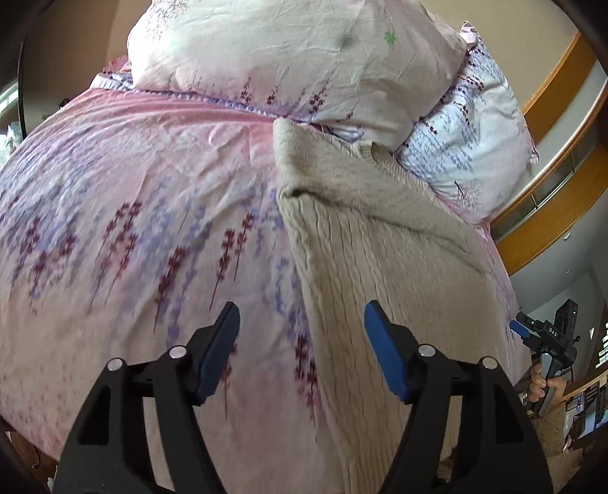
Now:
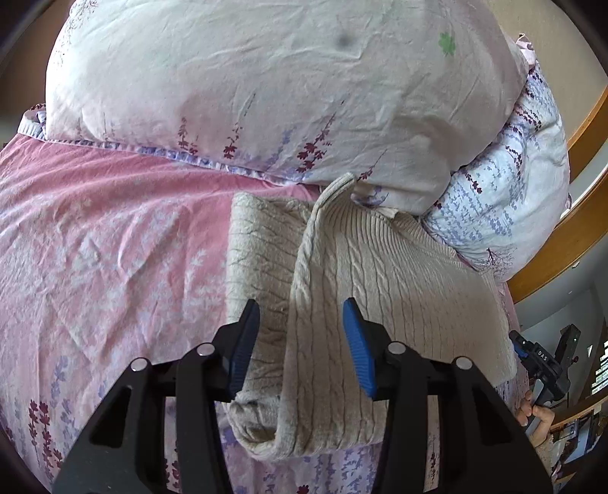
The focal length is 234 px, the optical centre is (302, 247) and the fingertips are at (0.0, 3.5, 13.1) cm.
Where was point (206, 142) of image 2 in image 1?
[258, 93]
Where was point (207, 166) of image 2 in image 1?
[252, 111]
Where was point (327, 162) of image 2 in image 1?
[326, 107]
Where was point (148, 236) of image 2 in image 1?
[226, 134]
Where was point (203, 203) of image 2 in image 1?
[255, 125]
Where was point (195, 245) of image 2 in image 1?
[253, 141]
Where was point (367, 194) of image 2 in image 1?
[352, 130]
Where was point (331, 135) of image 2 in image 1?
[327, 90]
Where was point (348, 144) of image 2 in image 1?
[337, 96]
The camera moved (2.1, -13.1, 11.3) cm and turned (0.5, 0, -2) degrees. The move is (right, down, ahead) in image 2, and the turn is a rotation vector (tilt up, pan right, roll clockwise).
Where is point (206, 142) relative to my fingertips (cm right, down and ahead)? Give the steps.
Same point in image 1: (258, 93)
Lens distortion: noticeable, but triangulation still works here
Without the rotation = (258, 93) rotated by (-0.5, 0, 2) degrees = (264, 94)
Parallax in x = 264 - 206 = 58 px
Pixels from centre = 264 - 302 = -38 px
Depth = (focal length * move right - pixels from centre * move ahead) / parallax = (234 * 2.1 - (-38) * 11.3) / 58 = (491.4 - (-429.4)) / 58 = 920.8 / 58 = 15.9 cm
Right of the camera ≈ -7.5 cm
Down from the camera ≈ -8.3 cm
From the fingertips = (right, down, depth) - fingertips = (-7.5, -8.3, 15.9) - (0.0, 3.5, 13.1) = (-7.5, -11.8, 2.8) cm
Between the fingers? no
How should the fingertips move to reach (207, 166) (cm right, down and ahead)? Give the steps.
Same point in image 1: (252, 111)
Lens distortion: too large to triangulate
Estimated depth ≈ 19.9 cm
Right of the camera ≈ -9.0 cm
Down from the camera ≈ -7.7 cm
From the fingertips = (right, down, depth) - fingertips = (-9.0, -7.7, 19.9) - (0.0, 3.5, 13.1) = (-9.0, -11.2, 6.8) cm
Between the fingers? no
